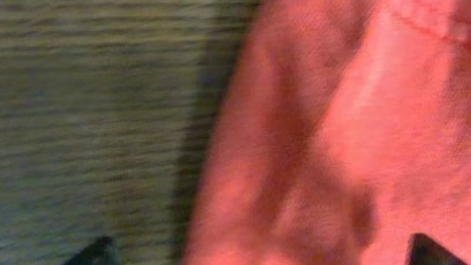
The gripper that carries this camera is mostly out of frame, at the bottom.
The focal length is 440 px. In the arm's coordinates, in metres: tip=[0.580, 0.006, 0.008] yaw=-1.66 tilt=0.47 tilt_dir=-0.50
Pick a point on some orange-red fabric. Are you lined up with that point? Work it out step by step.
Orange-red fabric: at (428, 115)
Going straight down, the gripper lands at: (252, 238)
Gap right in the image: about 0.047 m
Gap up in the image: about 0.030 m
Image right, in the arm's axes = (cos(yaw), sin(yaw)) = (cos(-1.66), sin(-1.66)) = (-0.089, -0.996)
Image up, in the arm's axes = (-sin(yaw), cos(yaw)) = (0.996, -0.089)
Move = gap right * image right + gap up * image up = 0.047 * (-0.089, -0.996) + 0.030 * (0.996, -0.089) = (0.026, -0.049) m
Target = tip + move = (0.580, 0.006) + (0.026, -0.049) = (0.606, -0.043) m
Length of the move = sqrt(0.026^2 + (-0.049)^2) = 0.055 m
Lined up (within 0.02 m)? 0.055 >= 0.02, so no
